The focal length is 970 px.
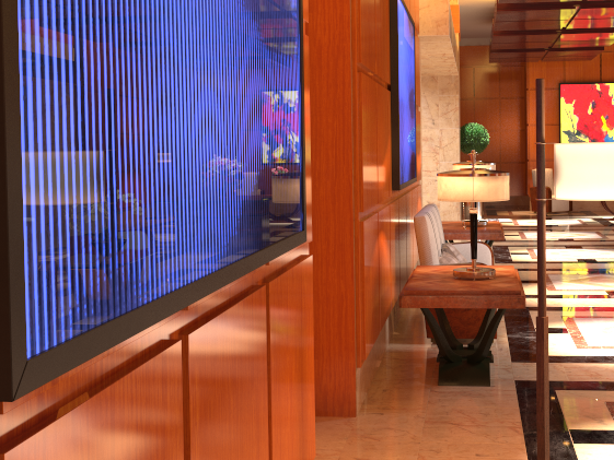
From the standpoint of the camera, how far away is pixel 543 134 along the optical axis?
3.29m

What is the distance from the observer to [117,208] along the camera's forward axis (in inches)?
59.5

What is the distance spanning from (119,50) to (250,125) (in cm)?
88

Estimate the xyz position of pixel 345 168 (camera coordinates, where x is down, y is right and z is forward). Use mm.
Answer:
(-325, 203, 5115)

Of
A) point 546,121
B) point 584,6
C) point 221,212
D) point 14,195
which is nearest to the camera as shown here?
point 14,195

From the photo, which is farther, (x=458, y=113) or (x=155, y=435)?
(x=458, y=113)

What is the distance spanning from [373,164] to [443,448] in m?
1.81

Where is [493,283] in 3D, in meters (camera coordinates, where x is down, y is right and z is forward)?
(0.32, 1.12, 5.83)

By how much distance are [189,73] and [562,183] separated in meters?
1.76

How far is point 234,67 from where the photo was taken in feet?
7.31

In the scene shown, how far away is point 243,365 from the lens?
253cm

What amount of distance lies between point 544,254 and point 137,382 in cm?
194

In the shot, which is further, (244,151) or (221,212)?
(244,151)

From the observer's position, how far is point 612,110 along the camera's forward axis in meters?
21.1

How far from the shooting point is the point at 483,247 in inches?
339

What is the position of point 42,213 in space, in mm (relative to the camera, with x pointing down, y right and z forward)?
(-22, -336, 1254)

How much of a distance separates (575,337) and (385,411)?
248 centimetres

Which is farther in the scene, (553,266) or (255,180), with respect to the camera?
(553,266)

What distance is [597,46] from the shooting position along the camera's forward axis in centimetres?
1747

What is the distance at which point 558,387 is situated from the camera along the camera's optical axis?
5724 mm

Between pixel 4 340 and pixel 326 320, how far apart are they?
408 cm

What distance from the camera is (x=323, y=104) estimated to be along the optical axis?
5104mm

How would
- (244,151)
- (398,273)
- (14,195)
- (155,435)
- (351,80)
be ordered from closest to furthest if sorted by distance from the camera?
(14,195)
(155,435)
(244,151)
(351,80)
(398,273)
